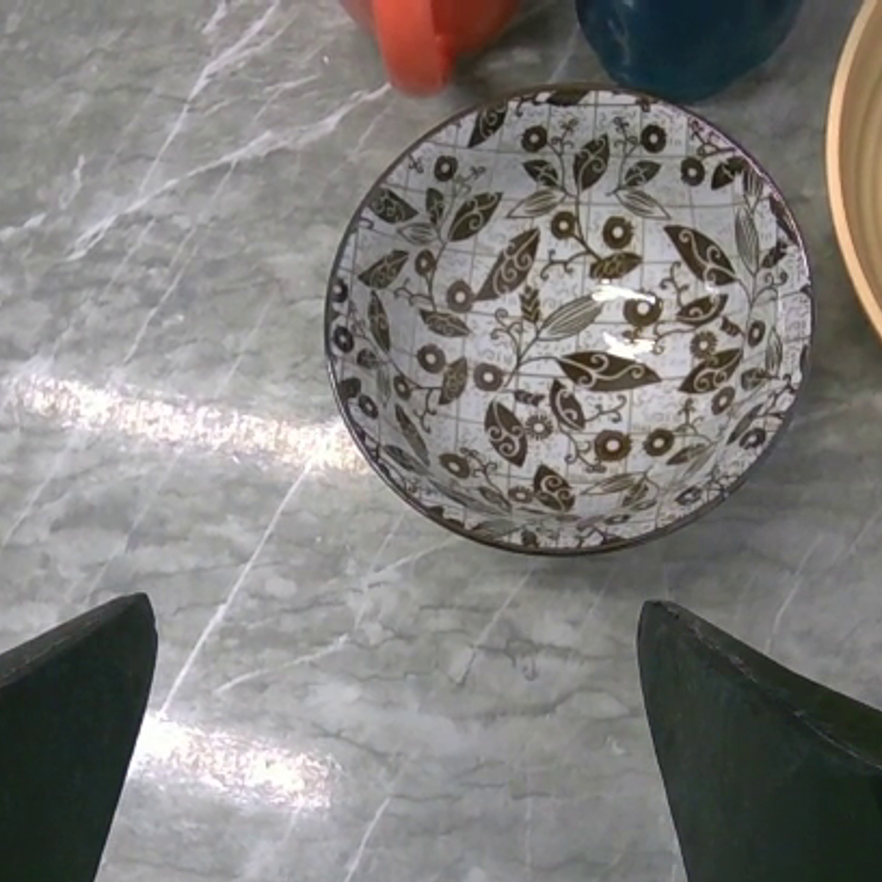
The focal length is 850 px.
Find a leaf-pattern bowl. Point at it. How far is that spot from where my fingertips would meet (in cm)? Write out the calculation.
Where the fingertips would meet: pixel (389, 620), depth ≈ 14.9 cm
Leaf-pattern bowl: pixel (569, 292), depth ≈ 25.1 cm
Forward = object depth − fingertip depth = 25.1 − 14.9 = 10.2 cm
Right of the fingertips ≈ 4.9 cm
Down from the fingertips ≈ -8.4 cm
Total distance = √(forward² + right² + down²) = √(10.2² + 4.9² + (-8.4)²) = 14.1 cm
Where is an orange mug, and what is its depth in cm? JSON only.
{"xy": [416, 55], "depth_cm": 19.9}
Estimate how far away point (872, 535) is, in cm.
24.4
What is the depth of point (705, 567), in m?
0.25
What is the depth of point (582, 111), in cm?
21.3
